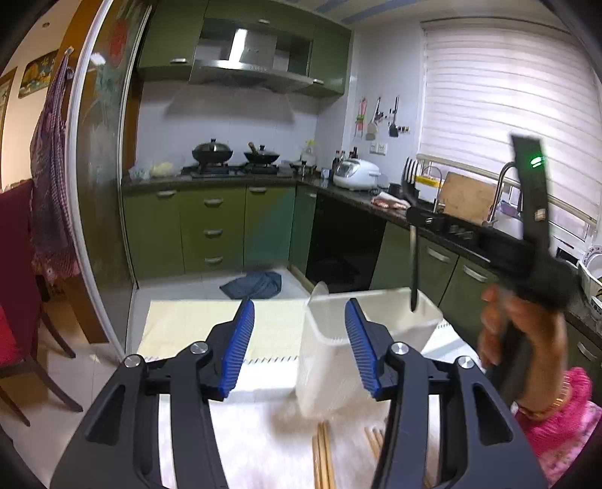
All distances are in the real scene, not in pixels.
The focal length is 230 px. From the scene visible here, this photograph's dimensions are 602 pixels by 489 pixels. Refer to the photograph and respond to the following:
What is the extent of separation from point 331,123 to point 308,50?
76.7cm

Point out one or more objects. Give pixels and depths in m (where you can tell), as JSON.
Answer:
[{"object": "clear spoon", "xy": [318, 291]}, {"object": "white tablecloth", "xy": [263, 444], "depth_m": 0.195}, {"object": "white plastic utensil holder", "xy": [331, 361], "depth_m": 0.179}, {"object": "fork", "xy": [413, 263]}]

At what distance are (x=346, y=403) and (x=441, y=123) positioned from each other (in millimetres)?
1718

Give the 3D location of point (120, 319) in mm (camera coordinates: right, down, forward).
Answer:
(-999, 402, 967)

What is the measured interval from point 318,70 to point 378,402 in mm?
2178

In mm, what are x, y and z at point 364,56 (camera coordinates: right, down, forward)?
(611, -1796, 1563)

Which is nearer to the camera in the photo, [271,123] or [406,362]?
[406,362]

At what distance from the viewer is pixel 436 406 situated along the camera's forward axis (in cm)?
24.1

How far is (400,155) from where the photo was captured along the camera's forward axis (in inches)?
60.06

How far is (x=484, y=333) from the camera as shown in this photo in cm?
12.9

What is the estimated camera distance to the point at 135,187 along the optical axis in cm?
118.4

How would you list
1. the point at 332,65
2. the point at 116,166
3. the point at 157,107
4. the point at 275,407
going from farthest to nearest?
the point at 332,65 → the point at 157,107 → the point at 116,166 → the point at 275,407

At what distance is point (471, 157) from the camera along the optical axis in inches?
42.92

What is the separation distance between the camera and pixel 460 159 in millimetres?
1161

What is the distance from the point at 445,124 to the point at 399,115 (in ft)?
1.289

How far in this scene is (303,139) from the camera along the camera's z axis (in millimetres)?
2204

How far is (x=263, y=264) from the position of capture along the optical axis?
1.939 metres
